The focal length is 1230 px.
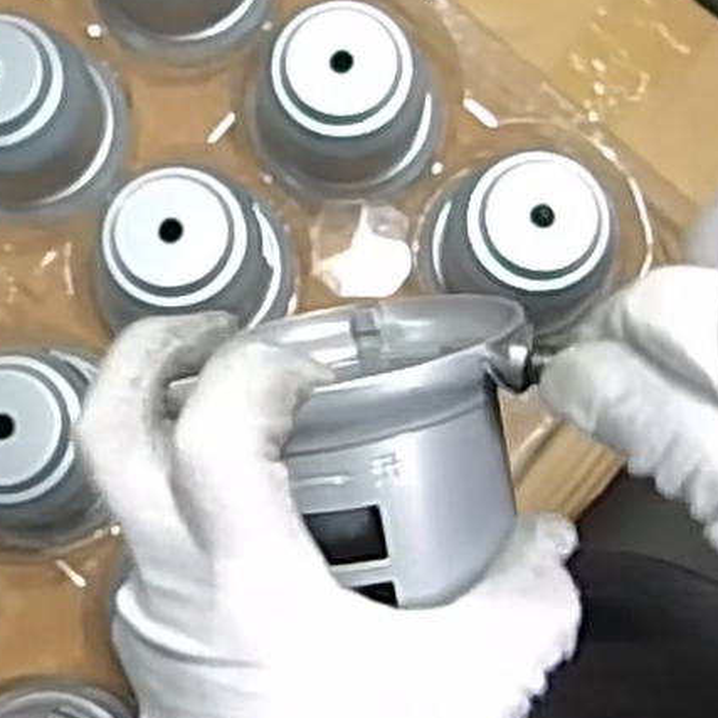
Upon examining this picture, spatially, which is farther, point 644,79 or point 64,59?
point 644,79

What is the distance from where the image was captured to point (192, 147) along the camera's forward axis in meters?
0.584

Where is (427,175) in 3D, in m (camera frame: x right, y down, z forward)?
(0.033, -0.087, 0.580)

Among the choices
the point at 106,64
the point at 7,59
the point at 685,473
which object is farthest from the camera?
the point at 106,64

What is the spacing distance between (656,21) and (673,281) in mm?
392

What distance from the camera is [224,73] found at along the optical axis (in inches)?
23.10

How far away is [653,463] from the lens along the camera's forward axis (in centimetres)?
25.6

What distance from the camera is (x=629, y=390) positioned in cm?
25.4

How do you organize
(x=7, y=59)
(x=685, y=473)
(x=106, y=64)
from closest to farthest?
1. (x=685, y=473)
2. (x=7, y=59)
3. (x=106, y=64)

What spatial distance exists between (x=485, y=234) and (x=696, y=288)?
26.1cm

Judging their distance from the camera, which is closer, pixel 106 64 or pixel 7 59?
pixel 7 59

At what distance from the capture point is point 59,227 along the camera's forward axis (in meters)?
0.571

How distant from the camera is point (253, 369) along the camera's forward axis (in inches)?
10.15

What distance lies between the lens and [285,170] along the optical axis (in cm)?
58.4

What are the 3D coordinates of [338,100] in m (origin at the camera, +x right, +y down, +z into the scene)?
(-0.008, -0.108, 0.510)

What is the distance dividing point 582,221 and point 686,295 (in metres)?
0.259

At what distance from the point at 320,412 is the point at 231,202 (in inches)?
9.34

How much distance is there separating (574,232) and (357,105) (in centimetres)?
10.4

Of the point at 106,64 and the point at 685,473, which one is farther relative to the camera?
the point at 106,64

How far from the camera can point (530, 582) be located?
0.942 ft

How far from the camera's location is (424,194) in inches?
22.71

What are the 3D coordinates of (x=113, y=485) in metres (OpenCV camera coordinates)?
(-0.056, 0.028, 0.281)

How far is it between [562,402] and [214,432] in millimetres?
74
